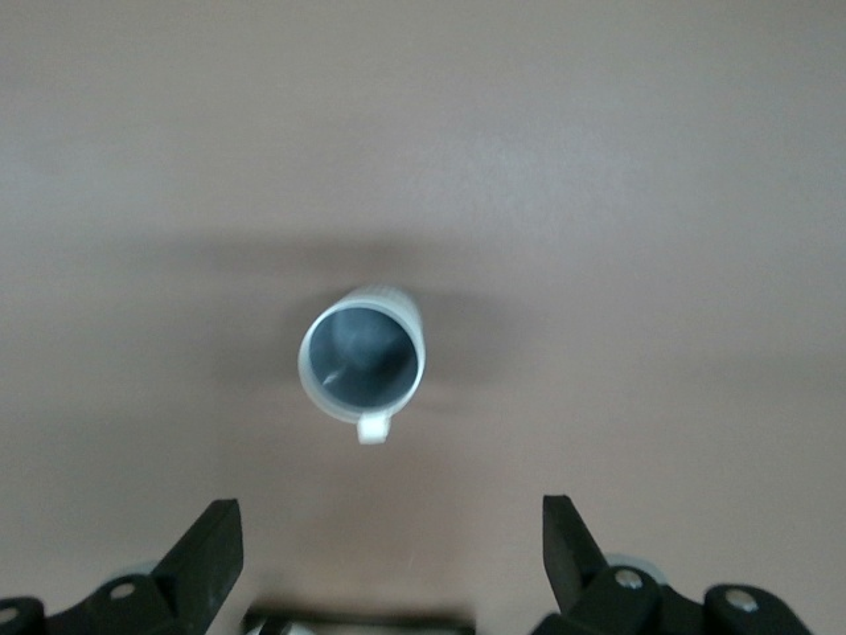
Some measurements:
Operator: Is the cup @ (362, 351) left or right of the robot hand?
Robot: Left, I think.
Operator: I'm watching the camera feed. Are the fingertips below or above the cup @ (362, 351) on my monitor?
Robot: In the image, the fingertips are below the cup @ (362, 351).
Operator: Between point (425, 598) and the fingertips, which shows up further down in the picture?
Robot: Point (425, 598) is further down in the picture.
